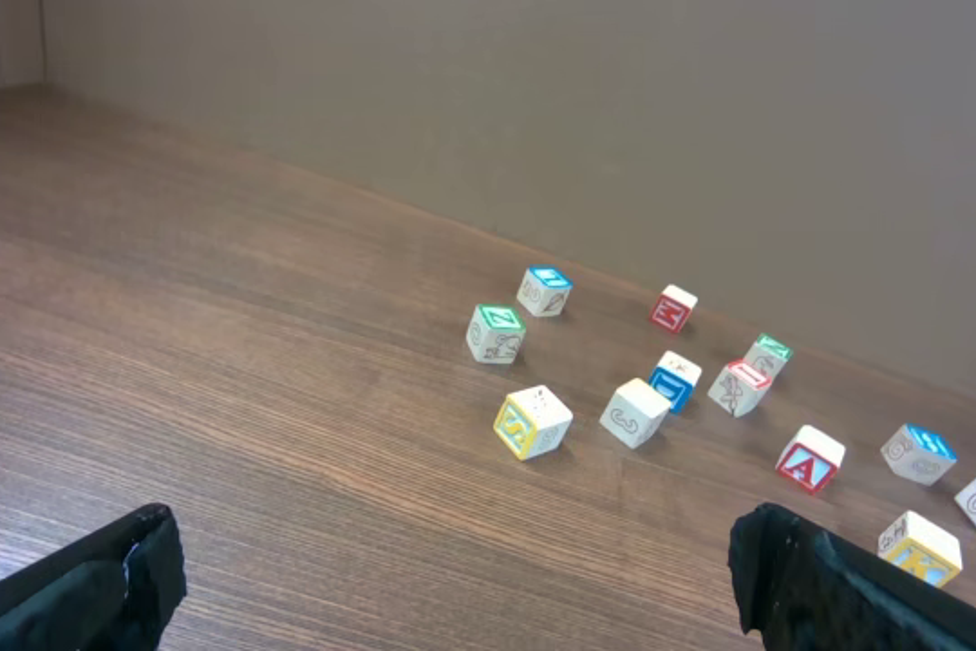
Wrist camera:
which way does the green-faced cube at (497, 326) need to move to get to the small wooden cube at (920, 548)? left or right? Right
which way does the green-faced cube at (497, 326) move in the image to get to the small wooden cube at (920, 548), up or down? Down
